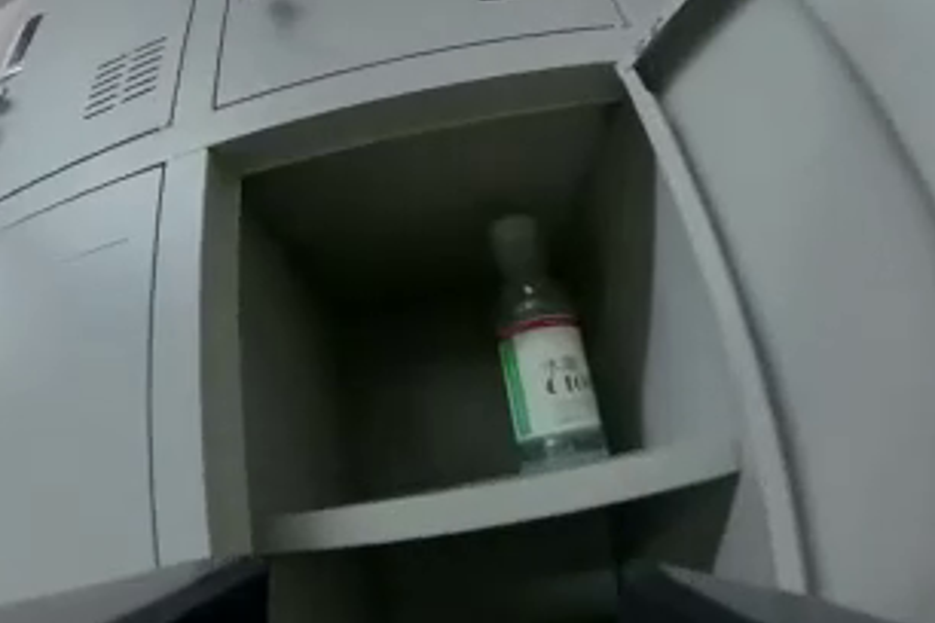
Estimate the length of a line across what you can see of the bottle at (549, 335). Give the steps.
Actual span ≈ 5.9 cm
Edges: (500, 347), (577, 330)
Apparent span = √((577 - 500)² + (347 - 330)²) = 79 px
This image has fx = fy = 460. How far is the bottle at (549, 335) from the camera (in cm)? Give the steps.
Depth = focal length × actual span / apparent span = 460 × 5.9 / 79 = 34.4 cm
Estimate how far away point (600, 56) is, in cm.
23.2
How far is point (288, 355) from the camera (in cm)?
33.8
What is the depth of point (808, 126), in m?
0.146
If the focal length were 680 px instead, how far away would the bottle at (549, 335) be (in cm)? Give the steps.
Depth = focal length × actual span / apparent span = 680 × 5.9 / 79 = 50.8 cm
